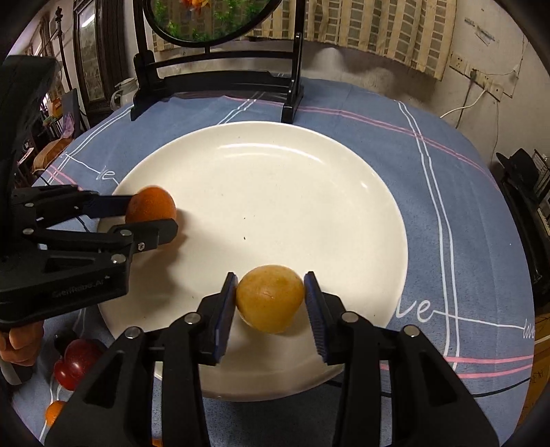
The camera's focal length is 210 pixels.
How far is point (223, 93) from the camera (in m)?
0.372
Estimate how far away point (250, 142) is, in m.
0.224
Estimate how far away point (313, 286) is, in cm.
9.9
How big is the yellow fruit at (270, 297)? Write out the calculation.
Physical span ≈ 3.4 cm
Endpoints: (239, 281), (297, 312)
Apparent span = √((297 − 239)² + (312 − 281)²) = 66 px
